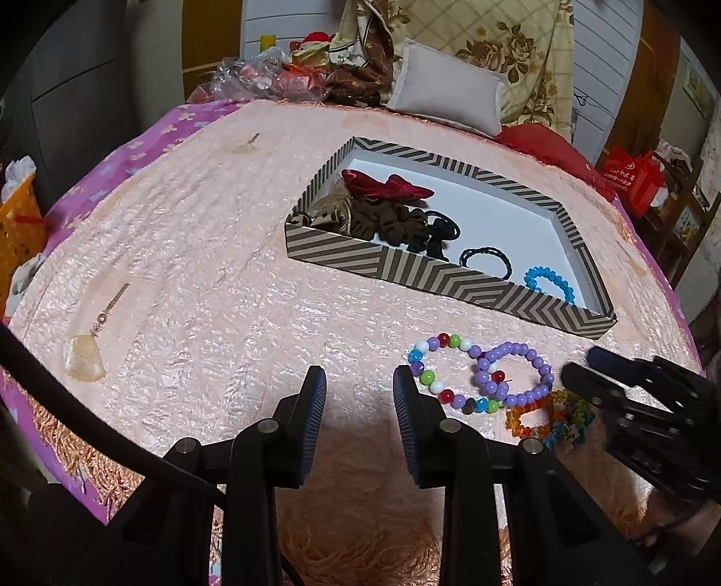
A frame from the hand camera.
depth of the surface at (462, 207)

Approximately 31.5 centimetres.

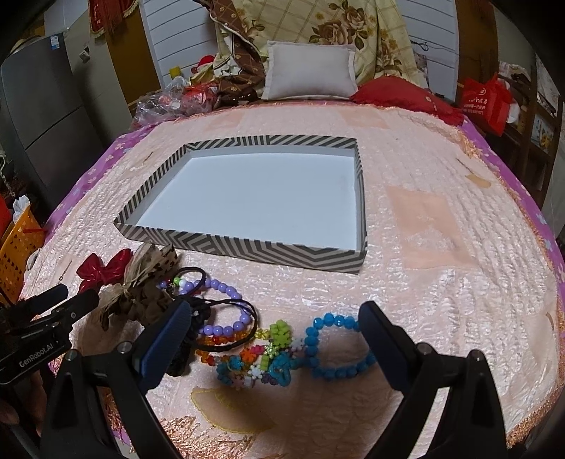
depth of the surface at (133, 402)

Approximately 3.9 centimetres.

